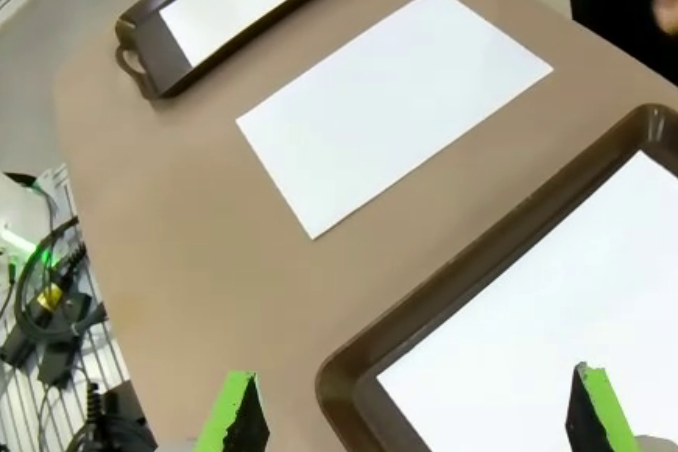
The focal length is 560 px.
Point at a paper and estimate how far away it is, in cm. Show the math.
Position in the image: (398, 94)
Opposite edges: (275, 180), (495, 27)
Apparent size = √((495 - 275)² + (180 - 27)²) = 268 px
Actual size ≈ 29.3 cm
Distance from the camera = focal length × actual size / apparent size = 560 × 29.3 / 268 = 61.2 cm
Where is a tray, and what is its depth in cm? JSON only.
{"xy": [384, 444], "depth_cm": 40.0}
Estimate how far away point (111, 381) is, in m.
0.673
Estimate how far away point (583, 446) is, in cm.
11.6
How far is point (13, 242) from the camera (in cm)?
76.2
